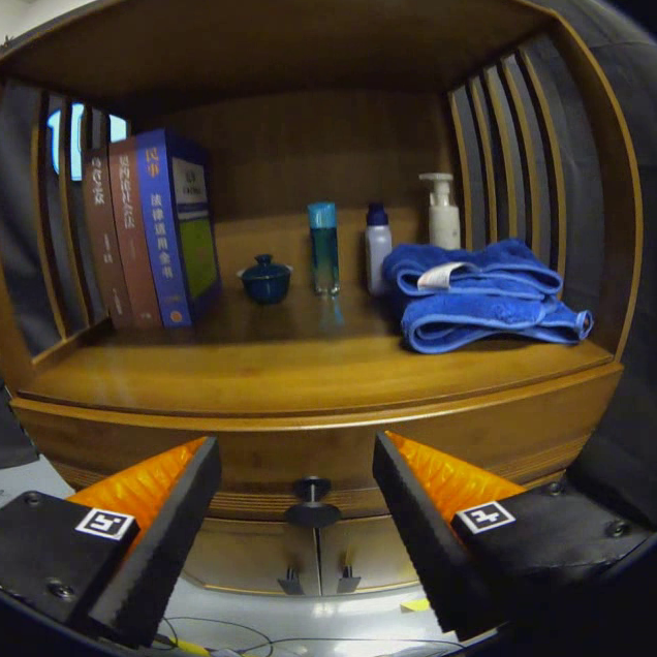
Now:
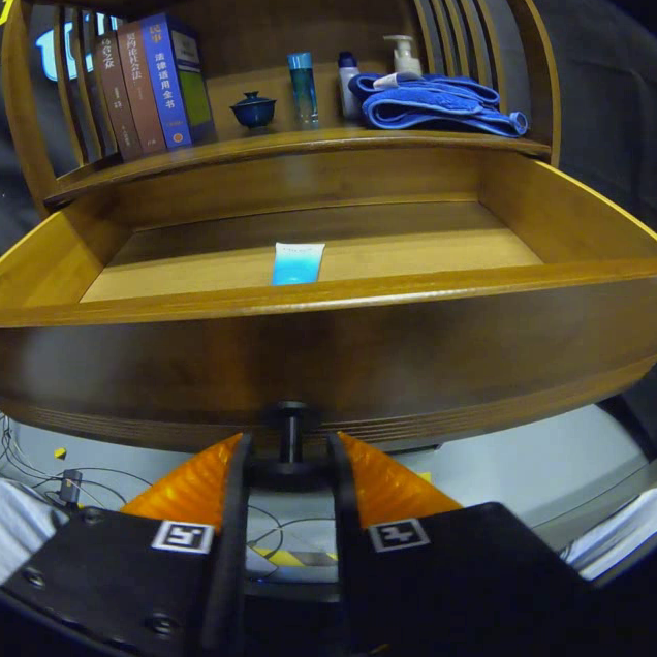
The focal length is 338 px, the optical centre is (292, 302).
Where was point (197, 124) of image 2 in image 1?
[200, 293]
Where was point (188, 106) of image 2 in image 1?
[188, 273]
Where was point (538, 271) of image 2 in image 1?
moved
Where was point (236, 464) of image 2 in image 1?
on the gripper
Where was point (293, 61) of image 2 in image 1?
[315, 215]
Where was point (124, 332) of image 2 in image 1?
moved
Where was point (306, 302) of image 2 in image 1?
moved
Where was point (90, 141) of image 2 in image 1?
[74, 302]
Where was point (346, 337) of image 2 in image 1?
moved
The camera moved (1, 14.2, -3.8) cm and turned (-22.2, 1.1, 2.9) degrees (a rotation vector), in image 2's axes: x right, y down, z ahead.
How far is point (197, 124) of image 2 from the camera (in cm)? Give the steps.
In image 1: (200, 293)
Lens distortion: too large to triangulate
Estimated depth: about 44.5 cm
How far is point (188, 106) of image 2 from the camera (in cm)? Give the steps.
In image 1: (188, 273)
Lens distortion: too large to triangulate
Estimated depth: about 39.9 cm
